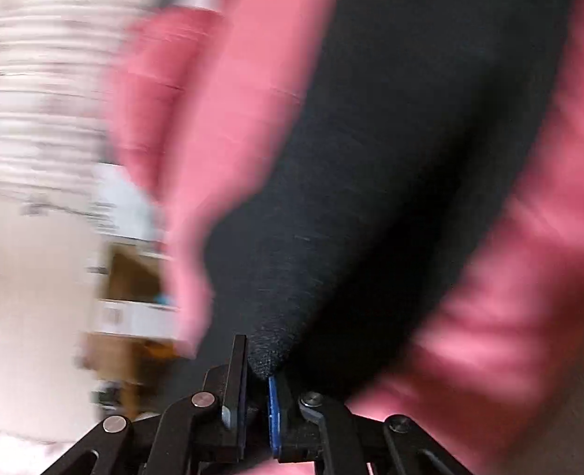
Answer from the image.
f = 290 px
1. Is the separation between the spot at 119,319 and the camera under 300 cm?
yes
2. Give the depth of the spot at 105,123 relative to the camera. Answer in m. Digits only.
1.502
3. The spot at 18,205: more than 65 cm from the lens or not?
yes
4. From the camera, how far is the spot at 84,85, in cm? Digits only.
130.6
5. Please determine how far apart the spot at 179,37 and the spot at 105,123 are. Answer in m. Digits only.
1.036
